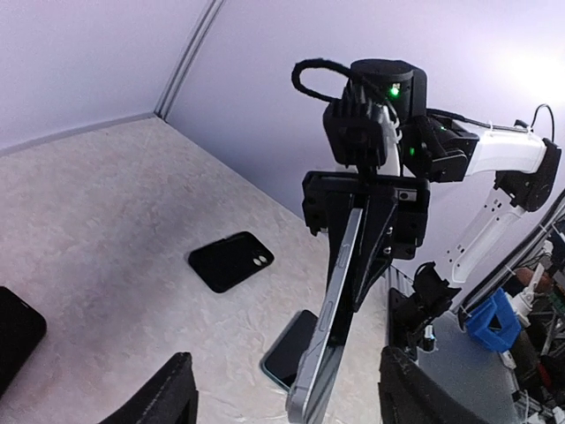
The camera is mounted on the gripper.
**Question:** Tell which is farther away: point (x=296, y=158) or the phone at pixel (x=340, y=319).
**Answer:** point (x=296, y=158)

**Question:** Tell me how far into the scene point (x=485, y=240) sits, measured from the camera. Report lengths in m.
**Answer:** 0.460 m

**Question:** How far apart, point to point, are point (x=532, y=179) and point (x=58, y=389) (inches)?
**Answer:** 25.7 in

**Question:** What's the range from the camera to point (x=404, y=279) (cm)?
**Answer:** 78.2 cm

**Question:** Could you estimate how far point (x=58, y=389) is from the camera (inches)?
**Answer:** 8.0 in

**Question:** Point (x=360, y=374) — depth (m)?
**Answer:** 0.433 m

